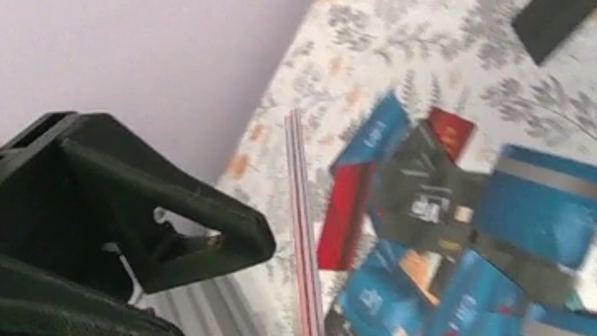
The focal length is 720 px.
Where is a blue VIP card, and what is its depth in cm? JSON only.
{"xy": [544, 198], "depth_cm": 38.7}
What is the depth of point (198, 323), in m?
0.684
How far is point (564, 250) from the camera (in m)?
0.364
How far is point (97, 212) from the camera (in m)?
0.245
